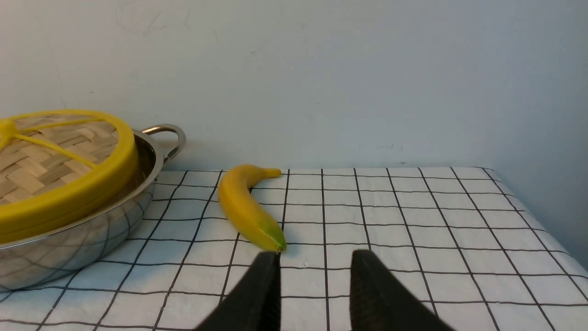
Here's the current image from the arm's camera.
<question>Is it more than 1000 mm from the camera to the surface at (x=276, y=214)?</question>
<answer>No</answer>
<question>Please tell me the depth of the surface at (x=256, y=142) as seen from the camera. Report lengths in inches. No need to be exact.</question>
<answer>I'd say 23 in.</answer>
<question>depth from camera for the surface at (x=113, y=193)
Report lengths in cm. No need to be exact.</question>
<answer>It's 41 cm away.</answer>
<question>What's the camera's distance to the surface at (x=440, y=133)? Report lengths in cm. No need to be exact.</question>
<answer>Maybe 59 cm.</answer>
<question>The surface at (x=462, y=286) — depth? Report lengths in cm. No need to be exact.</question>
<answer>Around 39 cm.</answer>
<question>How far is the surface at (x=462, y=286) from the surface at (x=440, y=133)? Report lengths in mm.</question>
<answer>261 mm or so.</answer>
